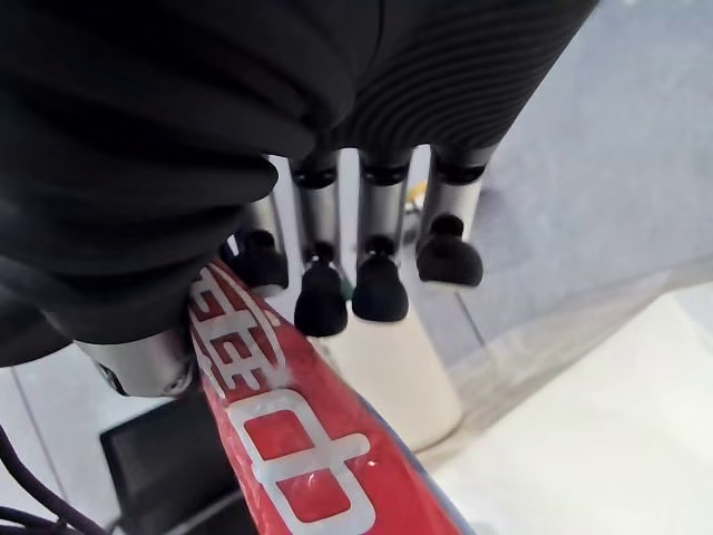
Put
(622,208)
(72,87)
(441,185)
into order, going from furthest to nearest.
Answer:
(622,208), (441,185), (72,87)

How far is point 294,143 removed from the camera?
0.205ft

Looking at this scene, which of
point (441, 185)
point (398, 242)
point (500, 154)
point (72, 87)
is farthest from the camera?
point (500, 154)

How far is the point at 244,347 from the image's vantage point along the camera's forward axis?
3.25 inches

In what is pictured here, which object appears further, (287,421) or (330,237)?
(330,237)

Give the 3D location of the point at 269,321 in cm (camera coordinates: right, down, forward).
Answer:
(-2.1, 1.1, 8.7)

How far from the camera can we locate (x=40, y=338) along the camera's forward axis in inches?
4.88

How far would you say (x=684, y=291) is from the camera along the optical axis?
0.938 ft

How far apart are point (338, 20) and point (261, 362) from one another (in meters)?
0.069

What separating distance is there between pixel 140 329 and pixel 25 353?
99mm

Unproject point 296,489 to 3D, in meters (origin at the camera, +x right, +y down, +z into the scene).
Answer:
(-0.011, 0.043, 0.069)

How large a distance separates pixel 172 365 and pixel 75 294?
3.3 cm

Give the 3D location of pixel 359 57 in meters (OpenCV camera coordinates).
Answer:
(0.002, -0.036, 0.054)

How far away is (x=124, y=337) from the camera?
0.074m

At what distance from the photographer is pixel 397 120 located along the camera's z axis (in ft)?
0.251

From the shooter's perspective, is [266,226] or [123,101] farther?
[266,226]

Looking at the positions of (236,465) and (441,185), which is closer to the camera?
(236,465)

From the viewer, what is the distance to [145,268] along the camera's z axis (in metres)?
0.061

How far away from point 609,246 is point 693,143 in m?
0.134

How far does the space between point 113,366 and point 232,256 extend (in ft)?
0.152

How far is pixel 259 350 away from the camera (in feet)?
0.272

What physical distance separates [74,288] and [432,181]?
0.095 m

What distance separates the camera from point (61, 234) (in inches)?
1.92
